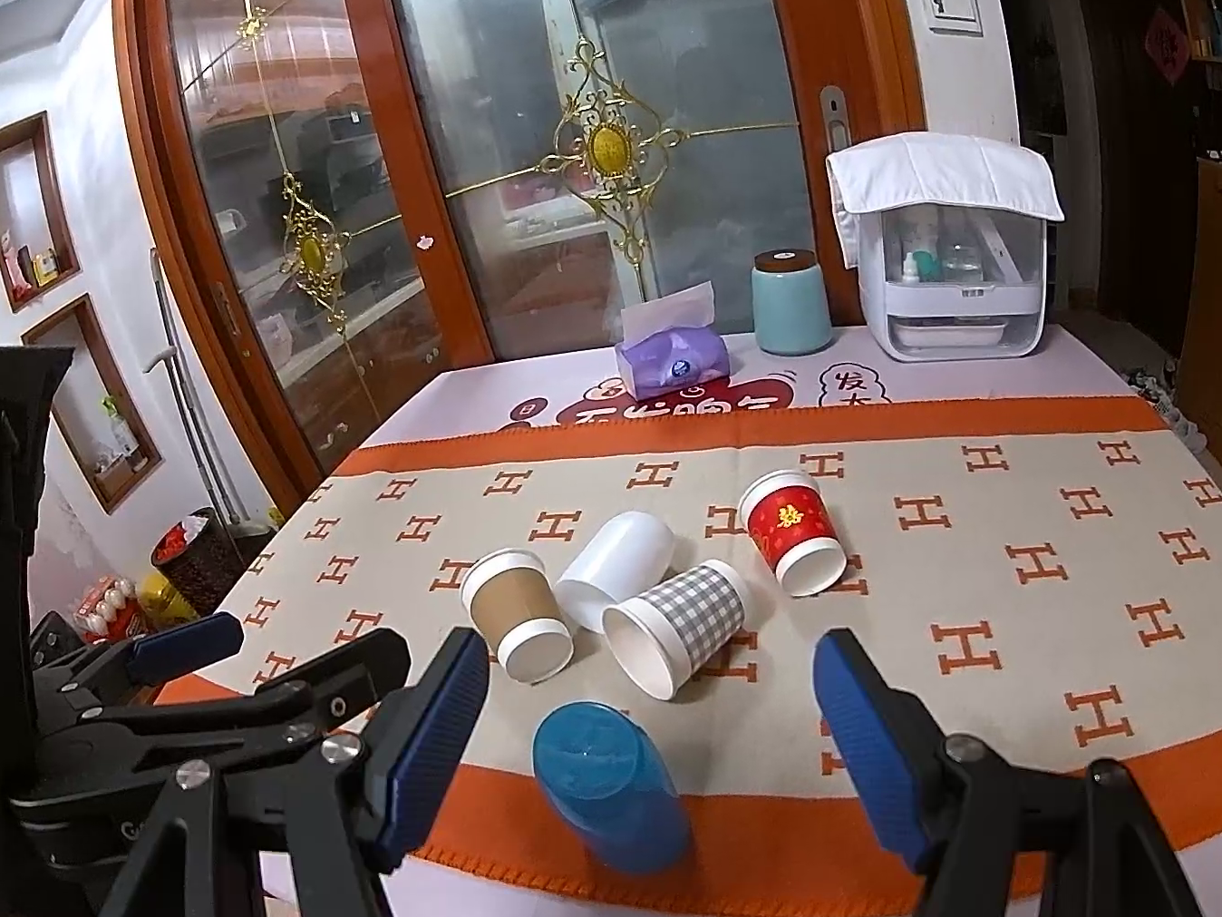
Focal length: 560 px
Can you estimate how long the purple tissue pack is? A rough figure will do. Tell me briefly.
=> Roughly 6 inches.
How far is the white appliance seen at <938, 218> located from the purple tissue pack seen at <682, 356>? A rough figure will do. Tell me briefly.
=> Roughly 15 inches.
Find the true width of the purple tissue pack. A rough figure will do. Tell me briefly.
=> That'd be about 3 inches.
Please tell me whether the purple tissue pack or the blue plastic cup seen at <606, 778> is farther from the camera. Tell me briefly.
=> That's the purple tissue pack.
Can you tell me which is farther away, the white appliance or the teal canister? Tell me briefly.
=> I'd go with the teal canister.
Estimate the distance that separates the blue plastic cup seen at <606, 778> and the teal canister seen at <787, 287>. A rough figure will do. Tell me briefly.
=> About 25 inches apart.
